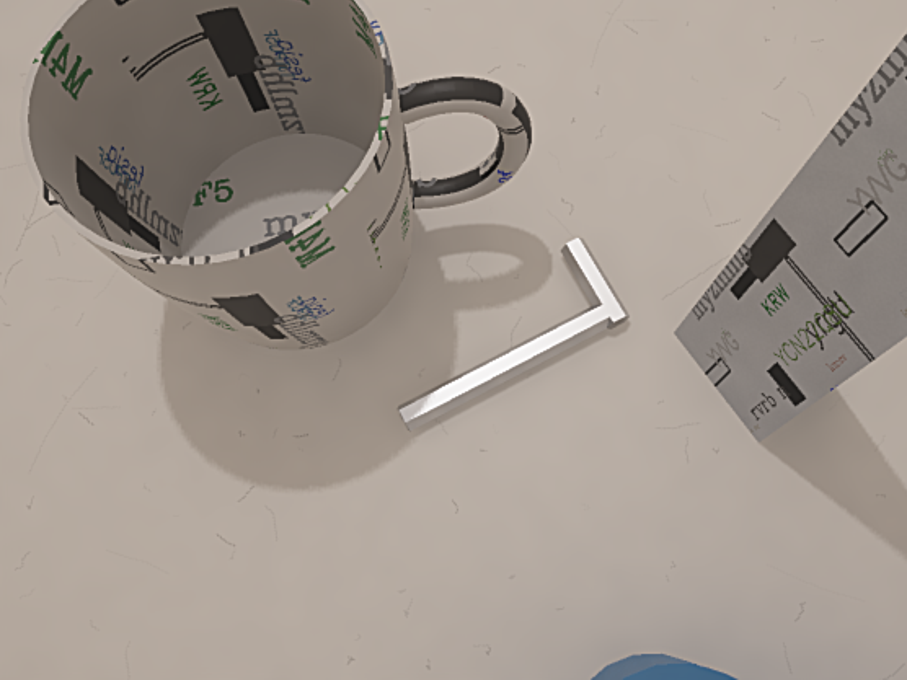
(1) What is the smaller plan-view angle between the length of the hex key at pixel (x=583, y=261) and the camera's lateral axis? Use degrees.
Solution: 27
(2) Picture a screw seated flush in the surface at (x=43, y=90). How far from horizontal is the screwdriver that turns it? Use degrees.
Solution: 0
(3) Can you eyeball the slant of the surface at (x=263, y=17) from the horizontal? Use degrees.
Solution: 88
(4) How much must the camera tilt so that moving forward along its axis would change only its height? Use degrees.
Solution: 17
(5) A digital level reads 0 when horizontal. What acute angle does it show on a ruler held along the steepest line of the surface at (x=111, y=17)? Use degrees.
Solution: 90
